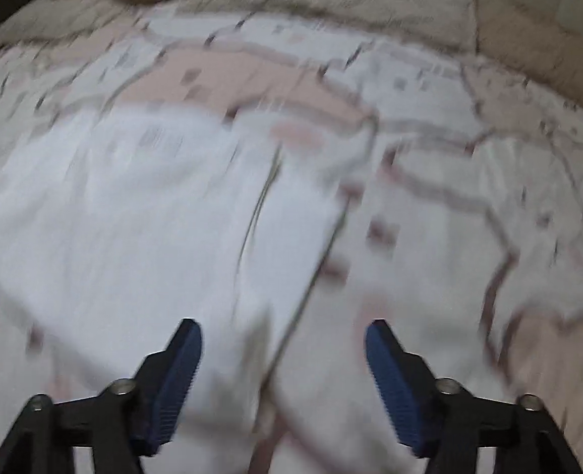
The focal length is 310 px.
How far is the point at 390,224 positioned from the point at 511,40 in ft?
2.423

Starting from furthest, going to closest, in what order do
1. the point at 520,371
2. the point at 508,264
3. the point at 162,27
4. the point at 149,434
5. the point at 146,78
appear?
the point at 162,27 → the point at 146,78 → the point at 508,264 → the point at 520,371 → the point at 149,434

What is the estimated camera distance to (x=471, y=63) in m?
0.502

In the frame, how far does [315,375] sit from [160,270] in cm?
13.2

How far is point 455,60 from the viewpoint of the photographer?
0.495 metres

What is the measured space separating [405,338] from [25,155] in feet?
1.527

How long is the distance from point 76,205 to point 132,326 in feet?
0.460

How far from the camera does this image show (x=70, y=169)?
0.265 metres

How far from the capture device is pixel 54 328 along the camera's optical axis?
0.175 meters

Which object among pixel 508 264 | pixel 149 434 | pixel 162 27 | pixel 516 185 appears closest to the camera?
pixel 149 434

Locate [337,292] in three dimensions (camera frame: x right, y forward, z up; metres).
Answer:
(0.032, 0.214, -0.039)

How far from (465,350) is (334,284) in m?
0.112

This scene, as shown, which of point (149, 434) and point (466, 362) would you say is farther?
point (466, 362)

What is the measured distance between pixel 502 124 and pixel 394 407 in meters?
0.477

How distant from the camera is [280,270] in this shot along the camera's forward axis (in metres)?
0.222

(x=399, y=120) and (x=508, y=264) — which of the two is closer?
(x=508, y=264)

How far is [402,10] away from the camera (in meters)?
0.499

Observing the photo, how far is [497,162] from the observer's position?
0.321m

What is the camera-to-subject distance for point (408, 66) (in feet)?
1.440

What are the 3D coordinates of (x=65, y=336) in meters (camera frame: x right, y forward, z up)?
(-0.164, 0.174, -0.072)

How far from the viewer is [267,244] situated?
233 millimetres

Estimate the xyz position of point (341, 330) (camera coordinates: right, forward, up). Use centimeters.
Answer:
(3.3, 19.8, -6.2)

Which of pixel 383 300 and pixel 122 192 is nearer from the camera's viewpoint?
pixel 383 300
